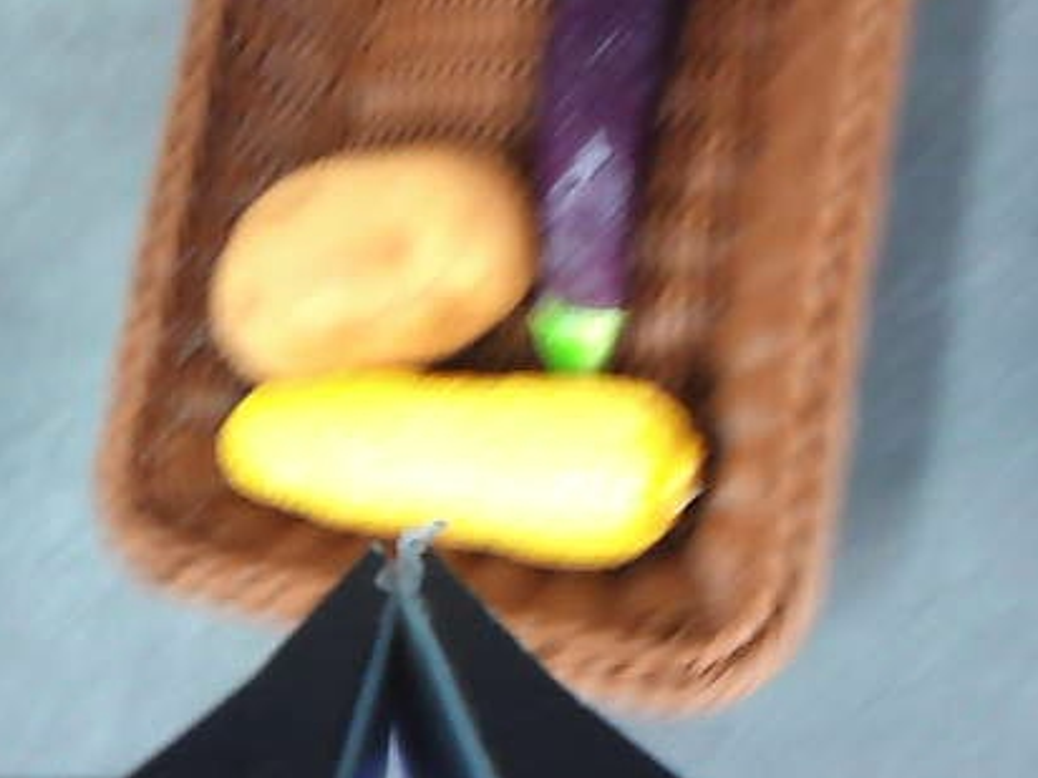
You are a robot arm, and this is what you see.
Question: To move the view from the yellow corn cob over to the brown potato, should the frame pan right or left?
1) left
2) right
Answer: 1) left

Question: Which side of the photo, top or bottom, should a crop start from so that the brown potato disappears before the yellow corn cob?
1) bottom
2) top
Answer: 2) top

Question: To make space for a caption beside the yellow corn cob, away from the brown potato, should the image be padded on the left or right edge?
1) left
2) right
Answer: 2) right

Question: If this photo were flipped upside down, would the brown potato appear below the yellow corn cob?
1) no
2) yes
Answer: 2) yes

